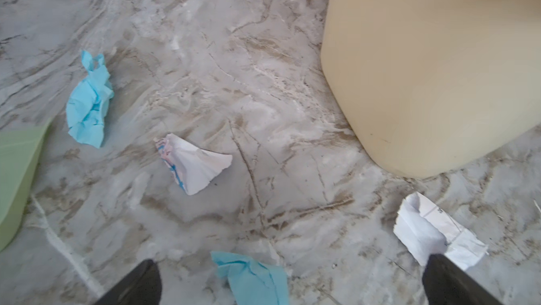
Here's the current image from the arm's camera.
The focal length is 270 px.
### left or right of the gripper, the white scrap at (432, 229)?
Right.

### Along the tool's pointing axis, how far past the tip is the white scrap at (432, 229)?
9.2 cm forward.

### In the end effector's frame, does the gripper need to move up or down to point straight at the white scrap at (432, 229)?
Down.

